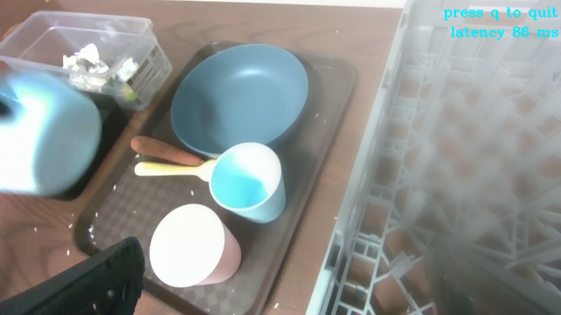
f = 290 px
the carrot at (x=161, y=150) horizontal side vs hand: Left.
